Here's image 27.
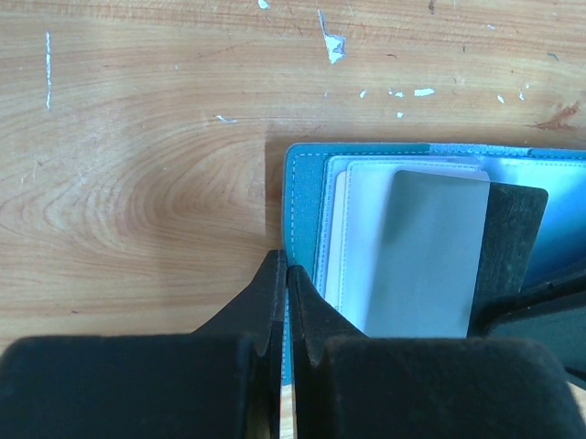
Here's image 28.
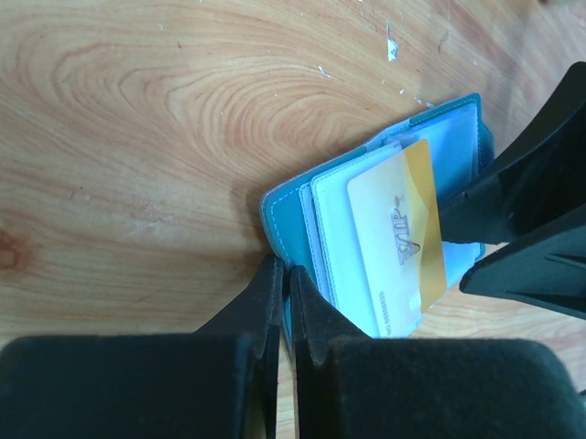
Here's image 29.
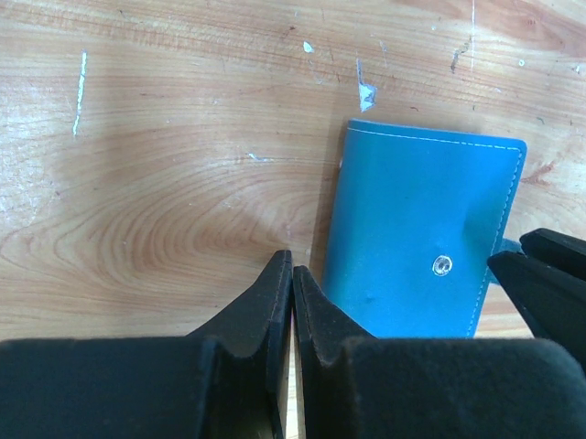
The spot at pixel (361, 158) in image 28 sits 15.9 centimeters from the camera.
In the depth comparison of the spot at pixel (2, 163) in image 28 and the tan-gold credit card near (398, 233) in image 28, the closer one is the spot at pixel (2, 163) in image 28.
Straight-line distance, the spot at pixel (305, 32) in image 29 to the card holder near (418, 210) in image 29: 7.5 centimeters.
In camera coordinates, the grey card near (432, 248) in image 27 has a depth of 15.2 centimeters.
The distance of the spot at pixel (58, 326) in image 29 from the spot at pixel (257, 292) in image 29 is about 6.8 centimeters.
